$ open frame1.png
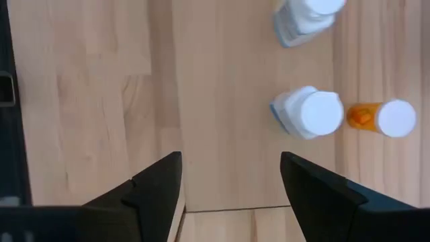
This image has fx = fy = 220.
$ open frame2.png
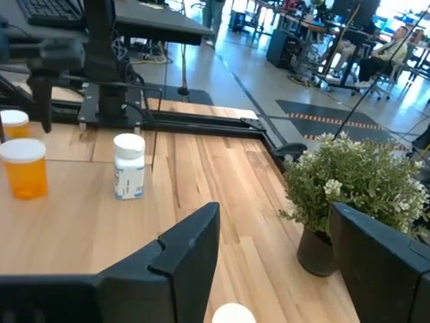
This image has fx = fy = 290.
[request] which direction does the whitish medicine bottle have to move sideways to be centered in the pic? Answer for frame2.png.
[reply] Right.
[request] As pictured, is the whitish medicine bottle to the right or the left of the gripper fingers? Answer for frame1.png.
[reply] Right.
